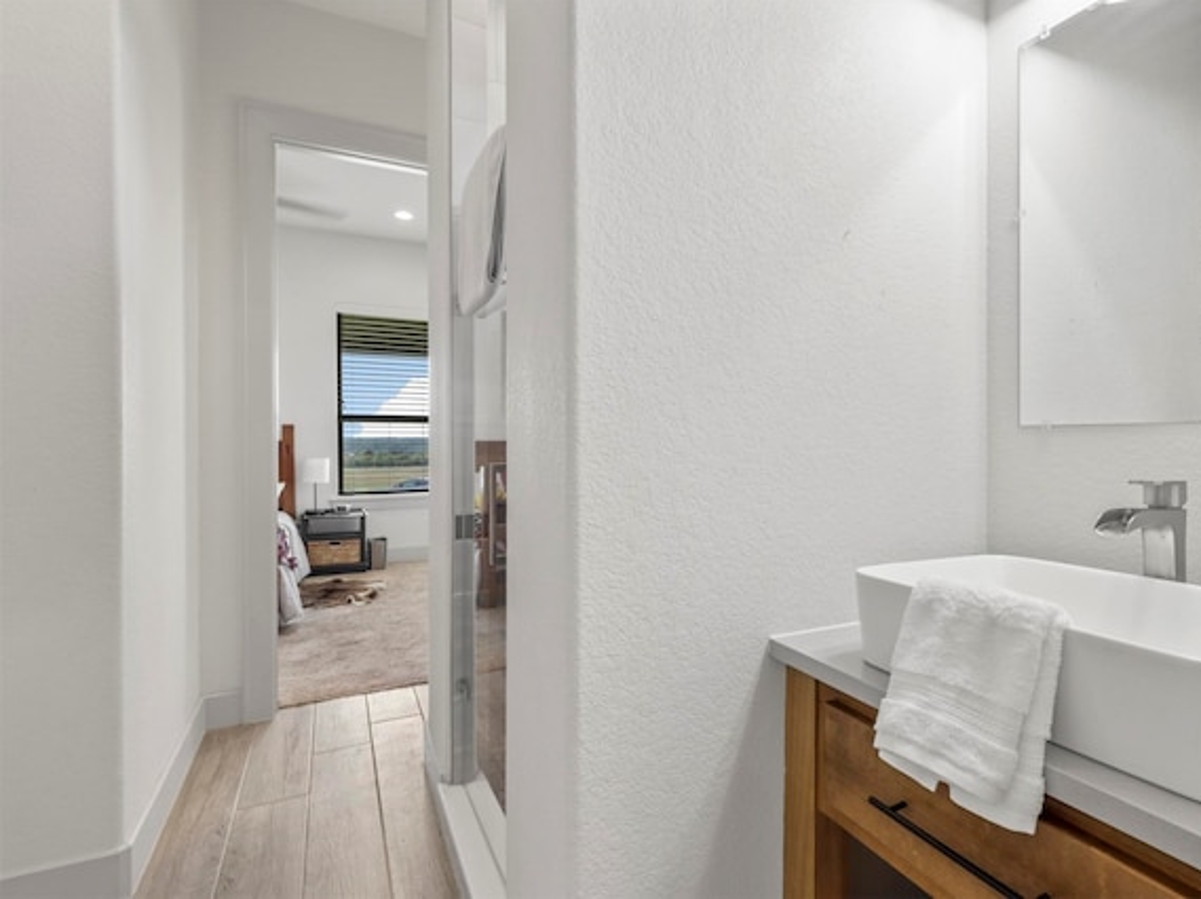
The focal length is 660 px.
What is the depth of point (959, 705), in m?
0.705
